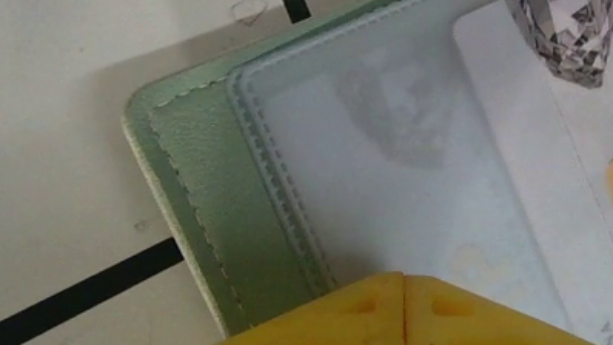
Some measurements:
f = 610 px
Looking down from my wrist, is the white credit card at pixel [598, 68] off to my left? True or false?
false
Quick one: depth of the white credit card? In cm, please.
11.2 cm from the camera.
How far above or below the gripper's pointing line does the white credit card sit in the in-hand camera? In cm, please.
Shift 2.5 cm up to line up.
